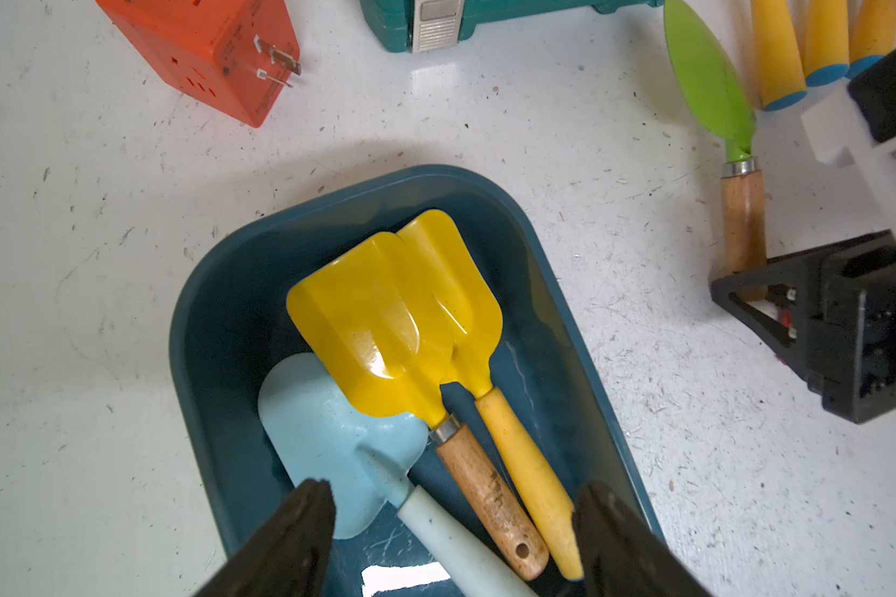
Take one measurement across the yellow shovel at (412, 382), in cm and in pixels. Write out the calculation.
Actual size ≈ 18.7 cm
Edges: (335, 260), (535, 576)
Size in pixels = √((535 − 335)² + (576 − 260)²) = 374 px
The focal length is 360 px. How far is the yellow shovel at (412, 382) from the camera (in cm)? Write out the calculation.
Distance from the camera = focal length × actual size ÷ size in pixels = 360 × 18.7 ÷ 374 = 18.0 cm
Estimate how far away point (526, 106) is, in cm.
25.8
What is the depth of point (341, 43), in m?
0.24
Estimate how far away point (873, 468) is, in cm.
25.7
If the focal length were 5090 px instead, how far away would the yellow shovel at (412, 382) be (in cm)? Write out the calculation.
Distance from the camera = focal length × actual size ÷ size in pixels = 5090 × 18.7 ÷ 374 = 254.5 cm
